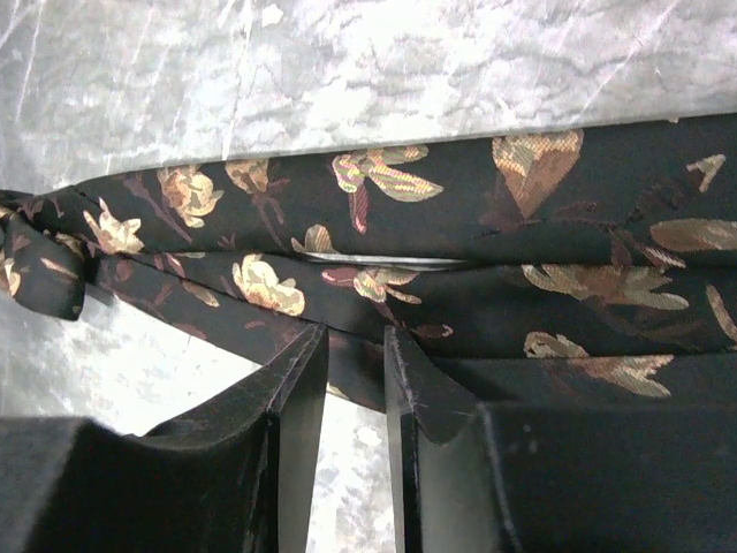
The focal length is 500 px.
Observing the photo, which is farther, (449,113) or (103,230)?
(103,230)

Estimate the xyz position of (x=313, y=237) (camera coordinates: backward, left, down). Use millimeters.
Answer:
(-155, 17, -12)

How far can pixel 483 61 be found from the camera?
13.1 centimetres

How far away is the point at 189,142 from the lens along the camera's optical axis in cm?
18.9

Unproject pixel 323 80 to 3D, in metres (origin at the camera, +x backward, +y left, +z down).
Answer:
(-0.156, 0.014, -0.062)

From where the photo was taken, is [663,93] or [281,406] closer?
[281,406]

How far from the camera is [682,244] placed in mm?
109

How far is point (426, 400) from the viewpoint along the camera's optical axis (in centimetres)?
8.7

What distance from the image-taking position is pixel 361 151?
15.0cm

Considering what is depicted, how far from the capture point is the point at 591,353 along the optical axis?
126 millimetres

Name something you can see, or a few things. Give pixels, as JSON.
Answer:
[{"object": "tie", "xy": [569, 230]}]

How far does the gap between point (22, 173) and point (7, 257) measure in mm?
54

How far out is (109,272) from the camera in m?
0.212

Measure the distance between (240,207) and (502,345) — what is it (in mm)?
94

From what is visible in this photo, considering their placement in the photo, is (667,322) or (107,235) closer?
(667,322)

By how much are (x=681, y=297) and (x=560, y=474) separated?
10.3cm

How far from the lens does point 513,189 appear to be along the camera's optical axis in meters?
0.125

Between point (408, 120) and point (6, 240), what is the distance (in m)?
0.196
